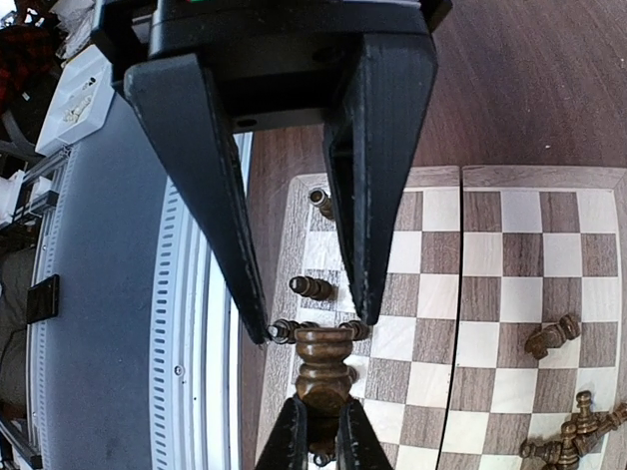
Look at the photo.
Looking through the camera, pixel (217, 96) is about 8 centimeters away.
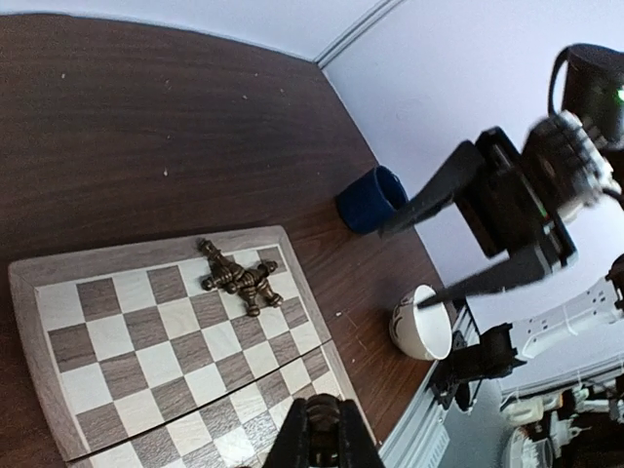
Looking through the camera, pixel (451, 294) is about 18 centimeters away.
